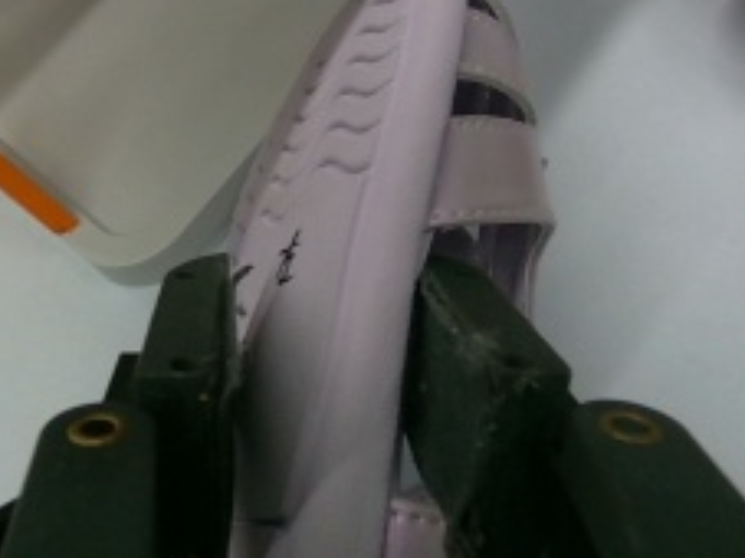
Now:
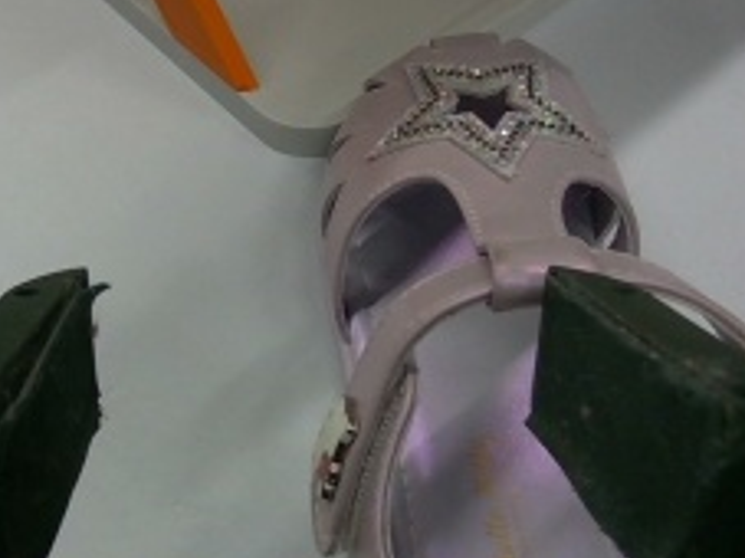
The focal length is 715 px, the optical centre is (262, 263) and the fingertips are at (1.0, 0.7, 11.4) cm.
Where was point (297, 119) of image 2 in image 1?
[128, 255]
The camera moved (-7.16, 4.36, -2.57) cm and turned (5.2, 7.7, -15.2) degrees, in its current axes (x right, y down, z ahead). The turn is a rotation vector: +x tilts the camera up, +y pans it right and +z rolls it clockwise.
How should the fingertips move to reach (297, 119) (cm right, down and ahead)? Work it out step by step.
Same point in image 1: (128, 255)
Lens distortion: small
Without the rotation = (128, 255) rotated by (-5.2, -7.7, 15.2) degrees = (25, 271)
Disparity in x = 25 − 297 = -272 px
Pixels from centre = 25 − 262 = -237 px
Depth = (focal length × move right − pixels from centre × move ahead) / disparity = (715 × (-7.16) − (-237) × (-2.57)) / (-272) = (-5119.4 − 609.09) / (-272) = -5728.49 / (-272) = 21.1 cm
Right of the camera = (x − centre x) × depth / focal length = (297 − 262) × 21.1 / 715 = 1.0 cm
Down from the camera = (y − centre y) × depth / focal length = (119 − 263) × 21.1 / 715 = -4.2 cm
Offset = (right, down, depth) − fingertips = (1.0, -4.2, 21.1) − (1.0, 0.7, 11.4) = (0.0, -4.9, 9.7) cm
Between the fingers? no
